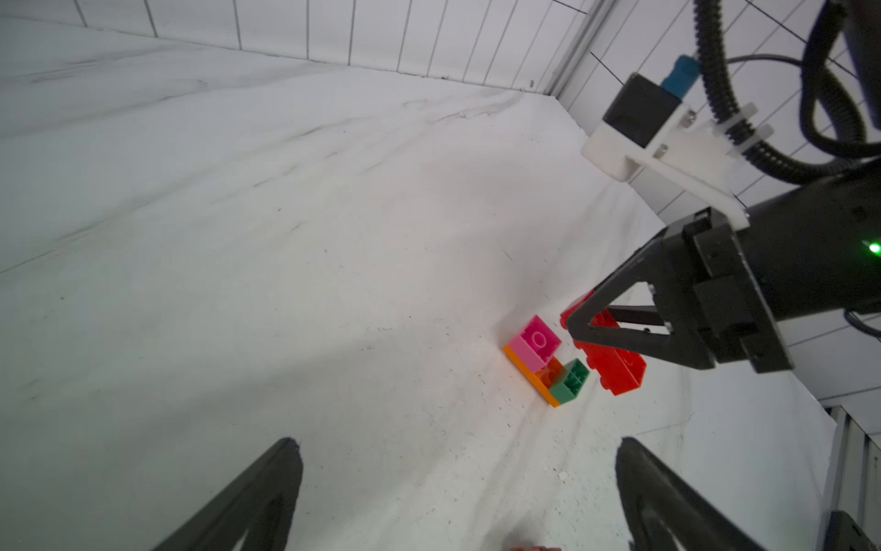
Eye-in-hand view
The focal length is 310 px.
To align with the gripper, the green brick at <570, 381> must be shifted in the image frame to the left.
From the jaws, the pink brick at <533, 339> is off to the right as seen in the photo.
